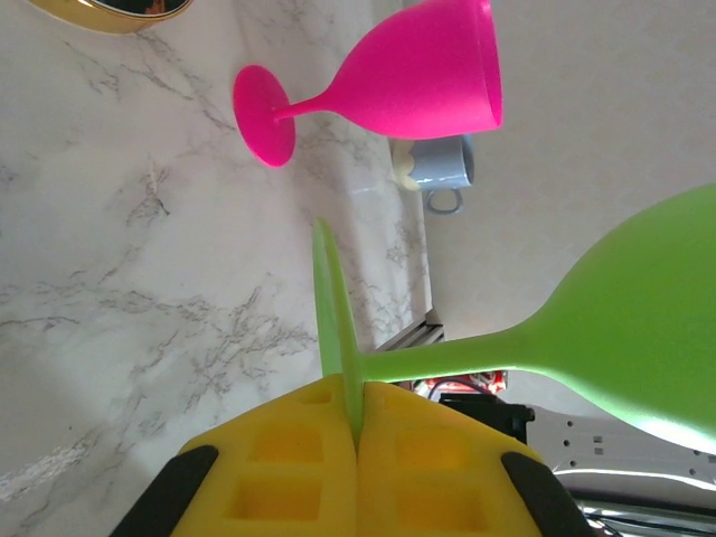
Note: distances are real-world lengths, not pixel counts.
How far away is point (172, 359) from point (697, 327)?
23.0 cm

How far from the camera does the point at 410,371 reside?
10.6cm

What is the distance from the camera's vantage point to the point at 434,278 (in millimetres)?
764

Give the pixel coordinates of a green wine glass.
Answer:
(627, 336)

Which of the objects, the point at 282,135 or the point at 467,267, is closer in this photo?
the point at 282,135

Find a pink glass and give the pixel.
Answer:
[397, 90]

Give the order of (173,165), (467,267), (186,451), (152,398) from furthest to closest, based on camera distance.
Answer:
(467,267) > (173,165) > (152,398) > (186,451)

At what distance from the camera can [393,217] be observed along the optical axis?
0.57m

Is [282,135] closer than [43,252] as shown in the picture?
No

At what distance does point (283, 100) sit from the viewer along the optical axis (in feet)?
1.14

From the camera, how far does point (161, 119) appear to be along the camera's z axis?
0.793ft

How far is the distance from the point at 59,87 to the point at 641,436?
50.4cm

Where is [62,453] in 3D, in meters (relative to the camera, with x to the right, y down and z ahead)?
(-0.124, 0.079, 0.182)

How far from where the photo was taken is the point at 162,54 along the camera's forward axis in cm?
24.6

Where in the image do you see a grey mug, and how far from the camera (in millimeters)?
[440,168], 553 millimeters

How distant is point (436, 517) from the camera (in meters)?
0.06

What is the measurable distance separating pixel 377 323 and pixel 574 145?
0.42 metres

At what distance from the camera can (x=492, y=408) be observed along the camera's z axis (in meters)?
0.41

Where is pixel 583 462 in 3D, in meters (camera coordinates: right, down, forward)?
(0.205, 0.177, 0.393)

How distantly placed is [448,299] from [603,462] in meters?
0.39
